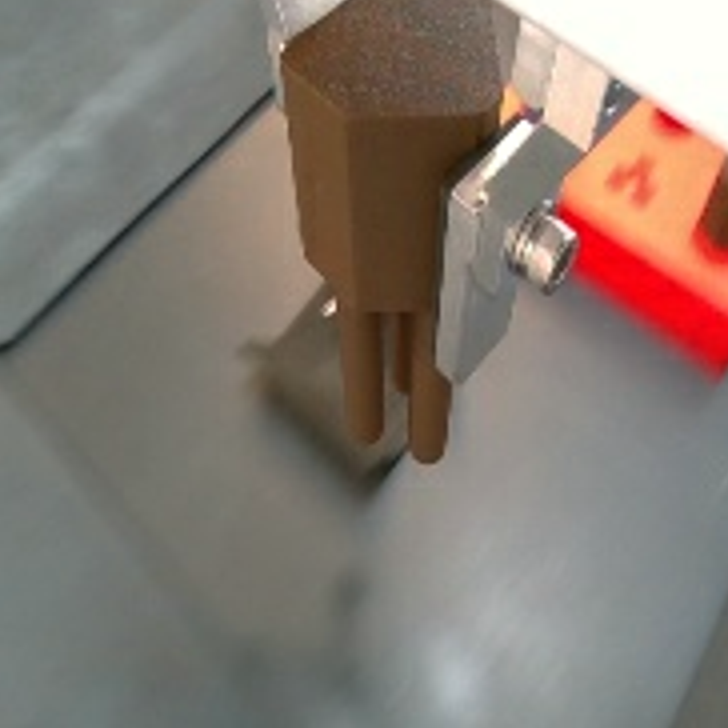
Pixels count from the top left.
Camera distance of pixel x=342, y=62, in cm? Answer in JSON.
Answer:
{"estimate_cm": 12.4}
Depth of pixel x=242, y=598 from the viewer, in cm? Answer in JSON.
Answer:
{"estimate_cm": 40.1}
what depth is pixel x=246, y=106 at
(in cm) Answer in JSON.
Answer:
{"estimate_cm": 60.0}
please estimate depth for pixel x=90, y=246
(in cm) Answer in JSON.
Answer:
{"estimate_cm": 53.1}
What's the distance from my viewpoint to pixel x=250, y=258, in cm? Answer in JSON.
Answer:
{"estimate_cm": 52.6}
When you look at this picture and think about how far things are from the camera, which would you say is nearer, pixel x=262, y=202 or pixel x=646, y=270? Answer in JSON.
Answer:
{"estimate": "pixel x=646, y=270"}
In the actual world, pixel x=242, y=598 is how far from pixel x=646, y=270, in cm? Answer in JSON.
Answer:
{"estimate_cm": 32.7}
